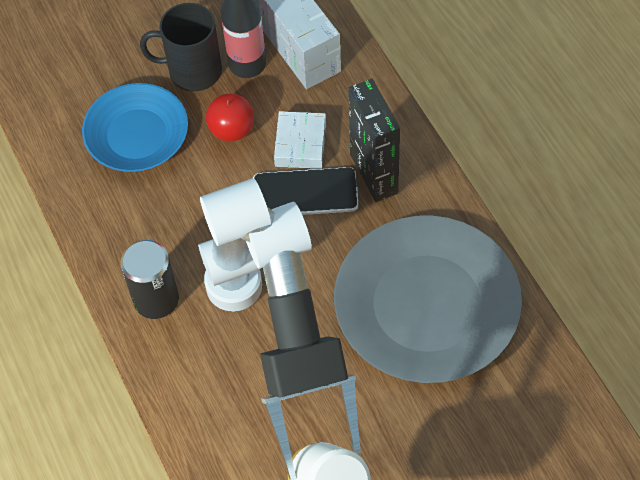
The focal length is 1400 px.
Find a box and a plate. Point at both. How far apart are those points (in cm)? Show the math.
Box: at (300, 140), depth: about 210.6 cm
Plate: at (135, 127), depth: about 215.4 cm
Gap across the image: about 25.6 cm
Depth gap = 215.4 - 210.6 = 4.8 cm
Straight-line distance = sqrt(gap across the image^2 + depth gap^2) = sqrt(25.6^2 + 4.8^2) = 26.0 cm
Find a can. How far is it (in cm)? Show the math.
Location: (150, 279)
Edges: (128, 286), (172, 272)
Size in pixels = sqrt((172 - 128)^2 + (286 - 272)^2) = 46 px
Physical size: about 6.2 cm
Distance from the camera = focal length * physical size / size in pixels = 1400 * 6.2 / 46 = 188.7 cm
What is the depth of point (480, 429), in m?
1.901
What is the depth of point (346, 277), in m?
1.998
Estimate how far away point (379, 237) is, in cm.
202.8
